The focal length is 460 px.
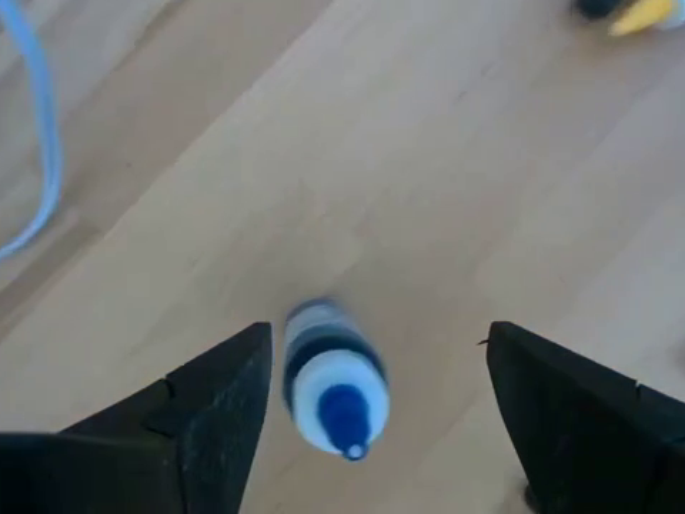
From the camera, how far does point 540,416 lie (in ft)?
0.273

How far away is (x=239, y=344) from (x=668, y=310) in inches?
10.16

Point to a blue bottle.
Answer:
(333,374)

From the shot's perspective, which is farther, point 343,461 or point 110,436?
point 343,461

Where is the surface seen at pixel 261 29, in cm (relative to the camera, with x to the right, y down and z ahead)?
(-3.8, -10.8, 21.8)

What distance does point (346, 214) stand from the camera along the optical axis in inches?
8.93

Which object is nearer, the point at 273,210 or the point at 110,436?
the point at 110,436

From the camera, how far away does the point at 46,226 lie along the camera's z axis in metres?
0.206

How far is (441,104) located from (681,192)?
0.141 m

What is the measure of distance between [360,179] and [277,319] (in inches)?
3.12

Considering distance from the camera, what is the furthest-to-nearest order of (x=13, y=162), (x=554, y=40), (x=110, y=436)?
(x=554, y=40), (x=13, y=162), (x=110, y=436)

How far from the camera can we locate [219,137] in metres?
0.216

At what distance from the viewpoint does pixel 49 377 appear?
20.8 centimetres

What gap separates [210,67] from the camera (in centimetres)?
21.5

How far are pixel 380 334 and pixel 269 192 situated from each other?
3.50 inches

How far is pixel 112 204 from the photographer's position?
0.689 feet

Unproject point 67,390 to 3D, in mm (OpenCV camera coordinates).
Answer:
(-129, 62, 209)

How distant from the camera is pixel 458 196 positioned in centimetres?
23.5
